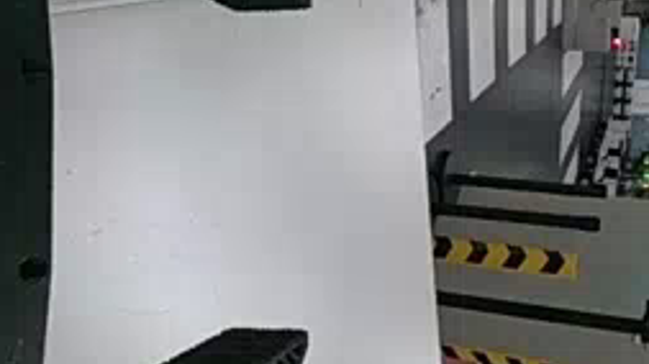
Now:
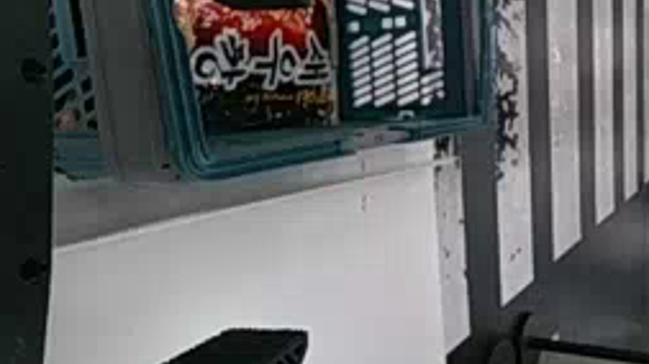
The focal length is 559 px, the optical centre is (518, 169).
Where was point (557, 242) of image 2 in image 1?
[474, 82]
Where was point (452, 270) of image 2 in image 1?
hidden
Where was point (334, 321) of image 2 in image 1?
[344, 116]
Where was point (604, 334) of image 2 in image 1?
[514, 172]
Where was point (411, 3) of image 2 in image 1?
out of view
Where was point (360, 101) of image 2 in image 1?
out of view
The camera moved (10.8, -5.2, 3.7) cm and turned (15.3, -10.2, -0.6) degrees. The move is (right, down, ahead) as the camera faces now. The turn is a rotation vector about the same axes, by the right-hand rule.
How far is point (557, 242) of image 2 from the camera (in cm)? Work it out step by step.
Match in image 1: (474, 82)
Lens distortion: small
Without the rotation = (474, 82) rotated by (-15.3, 10.2, 0.6) degrees = (574, 233)
Shift in x = 574 - 557 = 17 px
Pixels from centre = 574 - 518 = 56 px
Depth = (focal length * move right - pixels from centre * move ahead) / shift = (559 * 10.8 - 56 * 3.7) / 17 = (6037.2 - 207.2) / 17 = 5830 / 17 = 342.9 cm
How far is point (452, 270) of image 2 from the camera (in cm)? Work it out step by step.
Match in image 1: hidden, so can't triangulate
Depth ~ 226.6 cm
